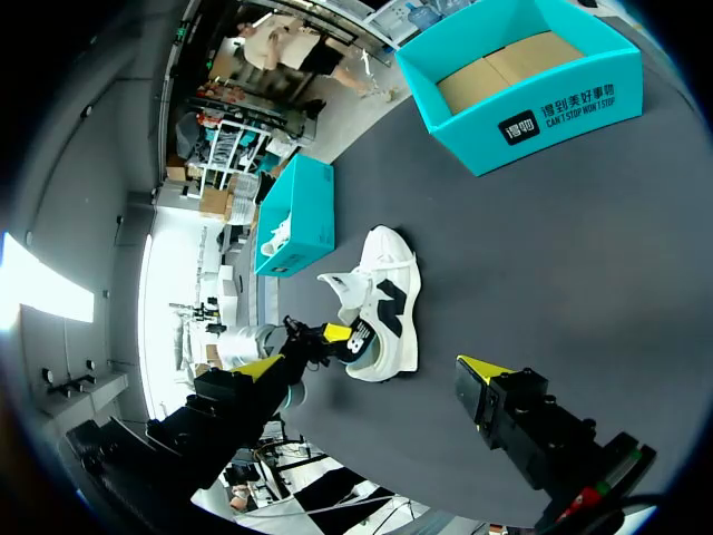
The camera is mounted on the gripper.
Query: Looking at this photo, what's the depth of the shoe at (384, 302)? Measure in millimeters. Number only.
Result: 390
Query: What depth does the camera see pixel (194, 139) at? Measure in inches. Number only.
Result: 85.8
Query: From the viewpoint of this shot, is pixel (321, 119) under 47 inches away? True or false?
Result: False.
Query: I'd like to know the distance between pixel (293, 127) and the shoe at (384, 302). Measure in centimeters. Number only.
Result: 325.9
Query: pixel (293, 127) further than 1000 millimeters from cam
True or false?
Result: True.
